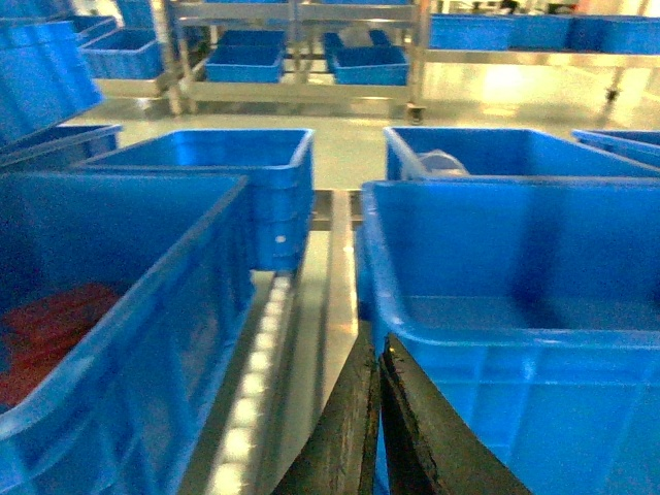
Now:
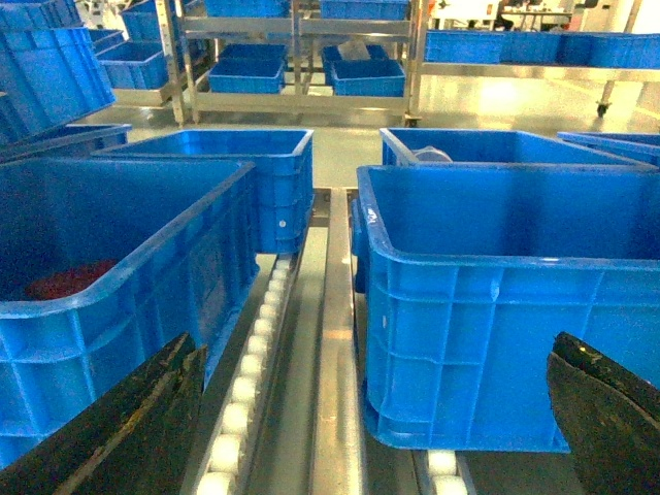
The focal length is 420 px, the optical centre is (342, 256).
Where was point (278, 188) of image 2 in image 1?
[276, 201]
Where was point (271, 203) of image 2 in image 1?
[268, 217]
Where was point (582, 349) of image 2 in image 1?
on the gripper
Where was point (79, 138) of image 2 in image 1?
[65, 143]
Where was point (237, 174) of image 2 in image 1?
[231, 193]
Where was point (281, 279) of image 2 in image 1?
[279, 301]
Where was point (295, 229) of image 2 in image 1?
[294, 244]
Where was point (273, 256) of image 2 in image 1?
[271, 273]
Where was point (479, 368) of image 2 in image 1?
[506, 450]
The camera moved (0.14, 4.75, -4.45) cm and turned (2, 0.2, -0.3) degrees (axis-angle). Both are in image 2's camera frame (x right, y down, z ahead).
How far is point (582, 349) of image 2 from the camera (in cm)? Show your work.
Match in image 1: it moves with the camera, so can't triangulate
Estimated depth ~ 9.2 cm
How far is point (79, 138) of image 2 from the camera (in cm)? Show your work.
Match in image 1: (65, 143)
Lens distortion: small
With the camera's turn undone = (65, 143) rotated by (-2, -0.2, 0.3) degrees = (66, 157)
Disparity in y = 157 - 138 = 19 px
Pixels from centre = 157 - 256 = -99 px
Depth = (focal length * move down - pixels from centre * move ahead) / disparity = (420 * 4.75 - (-99) * (-4.45)) / 19 = (1995 - 440.55) / 19 = 1554.45 / 19 = 81.8 cm
